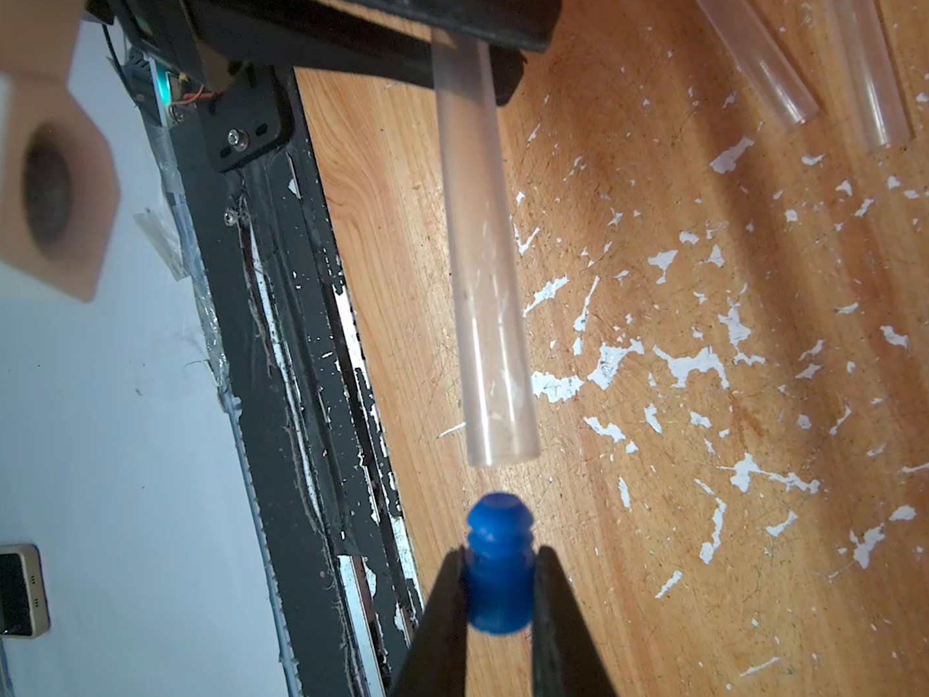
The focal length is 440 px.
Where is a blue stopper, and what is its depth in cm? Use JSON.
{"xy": [499, 556], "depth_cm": 8.5}
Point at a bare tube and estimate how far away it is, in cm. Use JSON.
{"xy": [744, 33], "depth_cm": 20.6}
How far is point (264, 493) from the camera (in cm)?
31.7
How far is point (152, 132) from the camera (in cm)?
34.0
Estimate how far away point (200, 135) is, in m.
0.32
